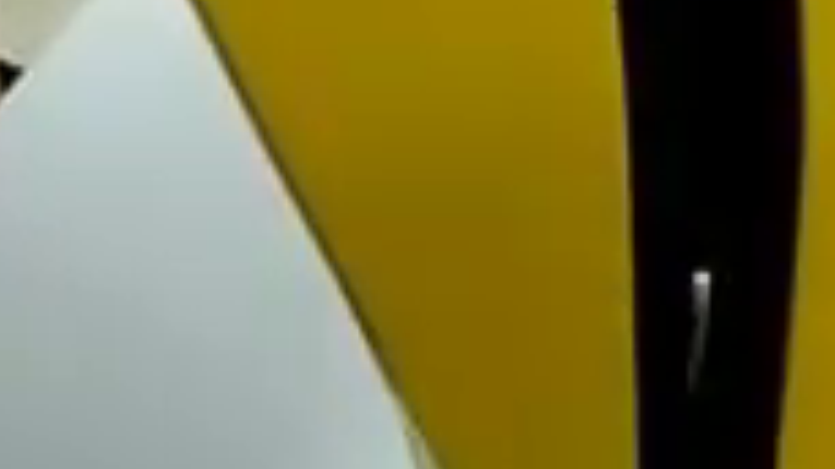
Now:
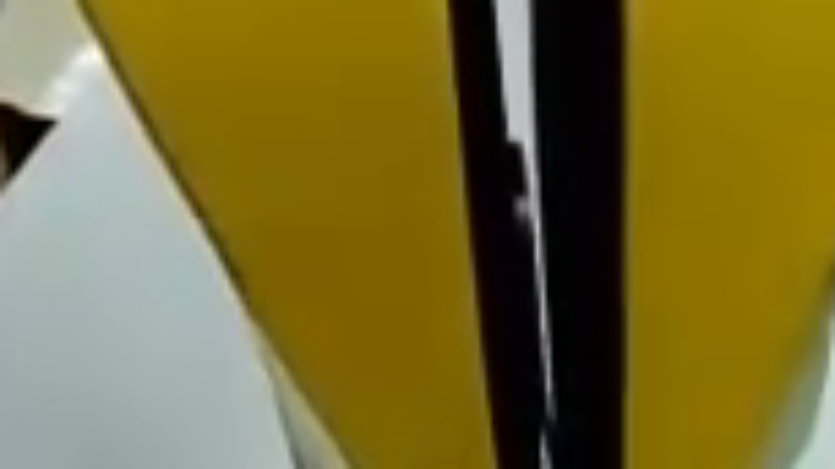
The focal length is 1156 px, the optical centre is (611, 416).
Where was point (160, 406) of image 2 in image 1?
[205, 258]
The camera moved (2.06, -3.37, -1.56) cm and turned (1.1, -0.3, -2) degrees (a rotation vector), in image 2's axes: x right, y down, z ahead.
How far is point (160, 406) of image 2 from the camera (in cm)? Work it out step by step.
Same point in image 1: (205, 258)
Lens distortion: too large to triangulate
Depth ≈ 28.3 cm
